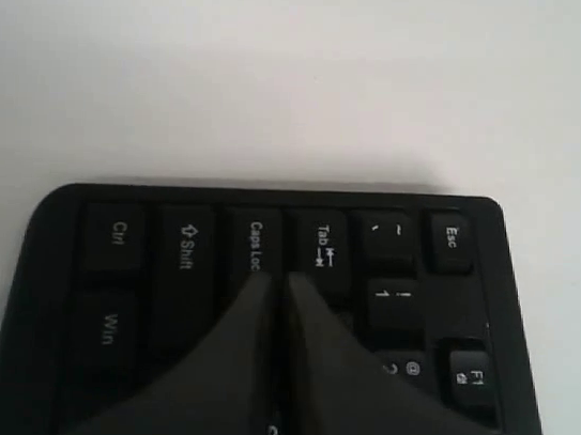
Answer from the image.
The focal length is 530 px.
In the photo, does the keyboard at <134, 238> appear to the left of the hand?
=> yes
